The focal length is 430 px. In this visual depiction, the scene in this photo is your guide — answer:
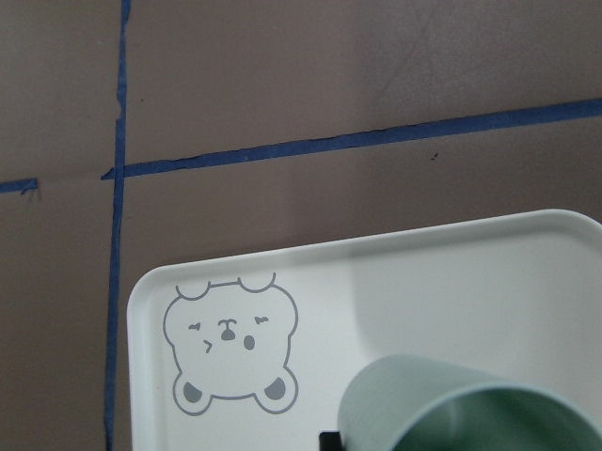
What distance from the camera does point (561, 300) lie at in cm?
23.6

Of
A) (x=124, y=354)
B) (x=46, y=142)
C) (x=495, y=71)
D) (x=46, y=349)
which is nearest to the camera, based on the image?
(x=495, y=71)

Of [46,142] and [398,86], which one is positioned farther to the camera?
[46,142]

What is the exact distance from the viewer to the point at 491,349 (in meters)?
0.244

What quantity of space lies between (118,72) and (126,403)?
26.3cm

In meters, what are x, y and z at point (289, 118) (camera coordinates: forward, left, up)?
(0.306, 0.009, 0.074)

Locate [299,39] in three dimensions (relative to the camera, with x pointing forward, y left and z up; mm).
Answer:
(311, 2, 132)

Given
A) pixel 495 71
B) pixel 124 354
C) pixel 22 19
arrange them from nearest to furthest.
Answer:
pixel 495 71, pixel 124 354, pixel 22 19

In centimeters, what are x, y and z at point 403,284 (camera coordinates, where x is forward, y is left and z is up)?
(26.4, -6.2, -3.7)

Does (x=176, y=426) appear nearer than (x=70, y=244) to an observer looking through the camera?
Yes

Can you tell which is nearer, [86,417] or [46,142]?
[86,417]

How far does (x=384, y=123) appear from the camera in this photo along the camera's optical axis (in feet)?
0.929

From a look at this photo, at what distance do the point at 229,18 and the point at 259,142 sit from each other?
0.343 feet

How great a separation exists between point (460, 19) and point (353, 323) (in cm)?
20.4

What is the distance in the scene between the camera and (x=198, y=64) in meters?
0.337

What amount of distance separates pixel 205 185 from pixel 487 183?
0.631 ft

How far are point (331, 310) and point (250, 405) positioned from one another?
0.084 meters

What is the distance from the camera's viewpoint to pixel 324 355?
0.275m

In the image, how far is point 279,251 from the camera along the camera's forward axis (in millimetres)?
289

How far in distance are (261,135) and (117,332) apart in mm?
185

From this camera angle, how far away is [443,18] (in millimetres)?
279

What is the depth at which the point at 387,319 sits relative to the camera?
0.869 feet

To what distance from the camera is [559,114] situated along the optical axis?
25.0 cm
